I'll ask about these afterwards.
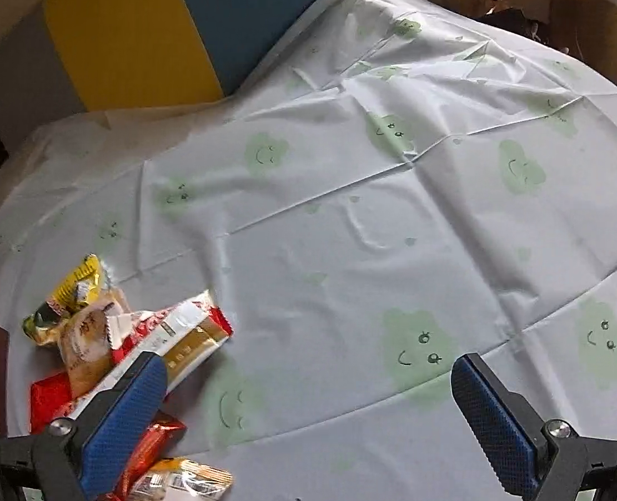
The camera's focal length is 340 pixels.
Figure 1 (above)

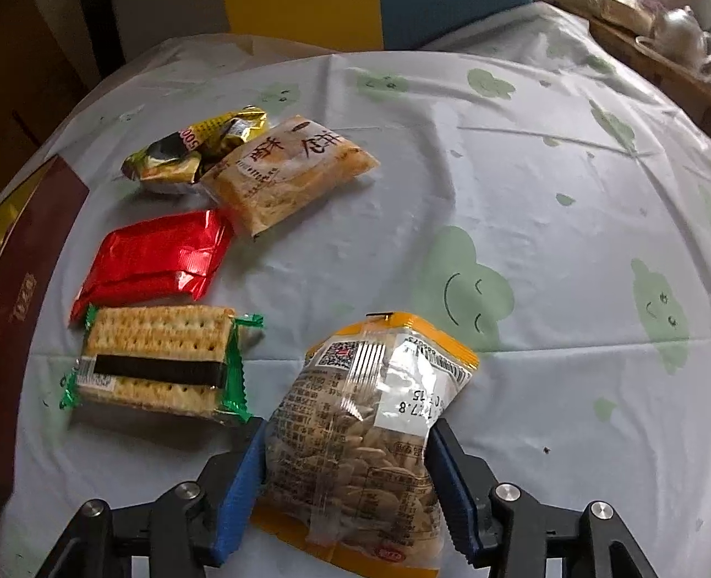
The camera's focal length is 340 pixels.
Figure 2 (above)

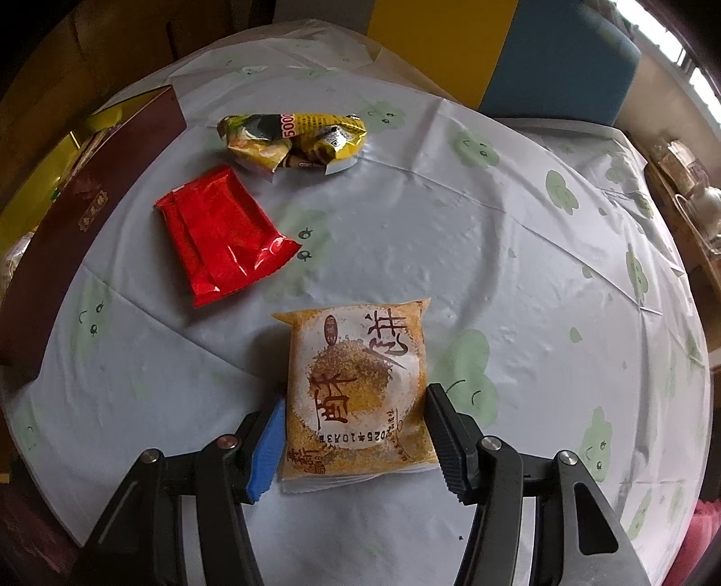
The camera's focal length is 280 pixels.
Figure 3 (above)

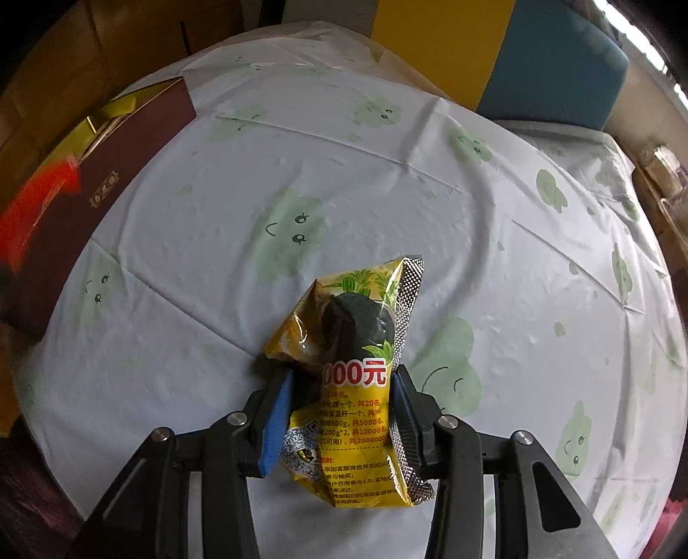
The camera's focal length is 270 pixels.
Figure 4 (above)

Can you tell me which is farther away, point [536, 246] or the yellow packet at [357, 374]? Point [536, 246]
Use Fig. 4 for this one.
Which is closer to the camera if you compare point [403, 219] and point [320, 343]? Point [320, 343]
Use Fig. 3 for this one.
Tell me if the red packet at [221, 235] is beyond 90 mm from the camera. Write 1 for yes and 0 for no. 1
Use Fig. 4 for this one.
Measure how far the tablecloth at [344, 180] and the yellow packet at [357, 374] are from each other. 132 mm
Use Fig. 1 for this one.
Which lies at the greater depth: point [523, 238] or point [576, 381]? Point [523, 238]
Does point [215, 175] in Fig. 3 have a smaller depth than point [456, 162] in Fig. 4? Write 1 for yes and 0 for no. 1
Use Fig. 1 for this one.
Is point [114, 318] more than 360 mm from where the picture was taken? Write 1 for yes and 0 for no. 0
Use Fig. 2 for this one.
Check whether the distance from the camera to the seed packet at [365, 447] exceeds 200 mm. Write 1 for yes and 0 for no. 0
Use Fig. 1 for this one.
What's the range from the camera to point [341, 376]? 196 mm
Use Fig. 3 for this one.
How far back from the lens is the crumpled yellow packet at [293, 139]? 167 mm
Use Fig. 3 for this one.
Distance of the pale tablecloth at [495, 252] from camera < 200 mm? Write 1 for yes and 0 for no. 1
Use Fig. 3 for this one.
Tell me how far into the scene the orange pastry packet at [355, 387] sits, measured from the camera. 102 mm
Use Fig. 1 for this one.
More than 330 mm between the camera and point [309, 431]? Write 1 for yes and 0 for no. 0
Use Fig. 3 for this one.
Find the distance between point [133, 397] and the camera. 108 mm
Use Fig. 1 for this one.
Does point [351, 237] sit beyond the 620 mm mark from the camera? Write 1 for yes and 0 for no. 0
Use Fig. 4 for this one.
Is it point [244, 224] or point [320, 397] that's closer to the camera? Point [320, 397]
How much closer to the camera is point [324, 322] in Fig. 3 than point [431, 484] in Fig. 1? 32 mm
